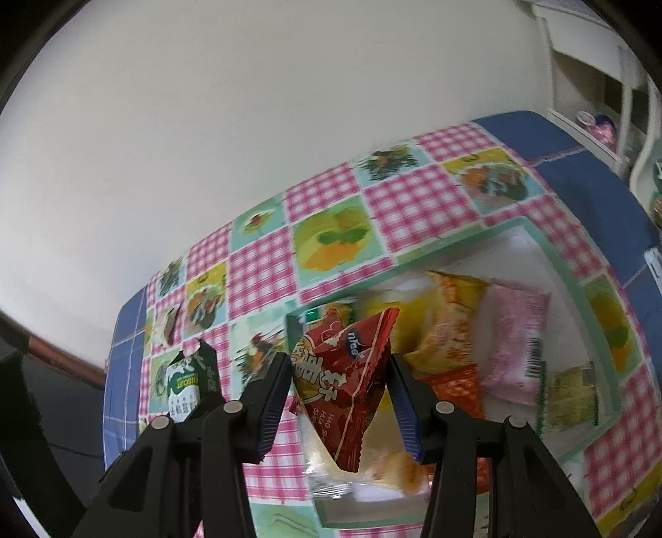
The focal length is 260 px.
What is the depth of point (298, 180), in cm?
42.3
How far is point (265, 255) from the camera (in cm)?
37.8
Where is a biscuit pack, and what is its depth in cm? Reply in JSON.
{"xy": [184, 383], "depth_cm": 14.7}
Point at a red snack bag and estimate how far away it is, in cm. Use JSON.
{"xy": [344, 373], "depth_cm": 10.7}
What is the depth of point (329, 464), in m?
0.163
